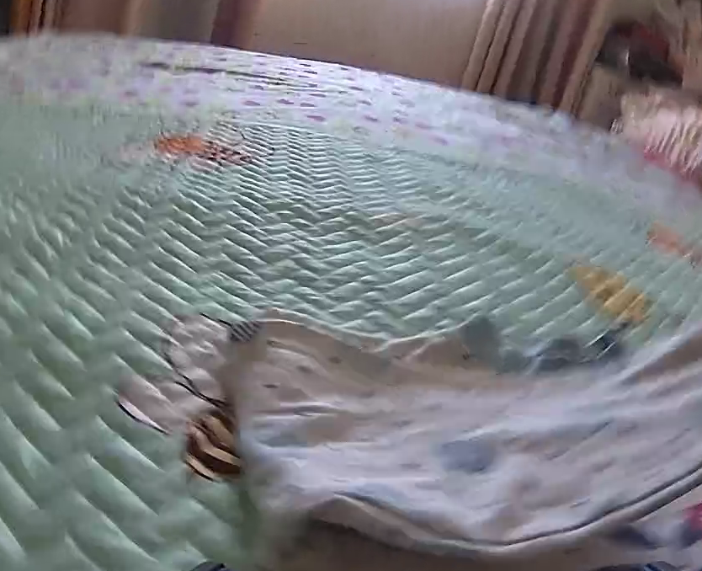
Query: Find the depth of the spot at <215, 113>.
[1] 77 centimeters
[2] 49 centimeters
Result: 1
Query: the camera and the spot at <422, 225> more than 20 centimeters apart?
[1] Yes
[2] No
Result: 1
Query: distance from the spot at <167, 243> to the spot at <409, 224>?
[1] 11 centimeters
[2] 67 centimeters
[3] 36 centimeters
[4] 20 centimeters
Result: 4
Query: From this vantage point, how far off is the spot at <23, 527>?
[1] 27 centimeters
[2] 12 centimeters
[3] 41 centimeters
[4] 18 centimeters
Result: 4
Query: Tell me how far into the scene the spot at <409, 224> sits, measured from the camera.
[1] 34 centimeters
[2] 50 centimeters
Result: 2
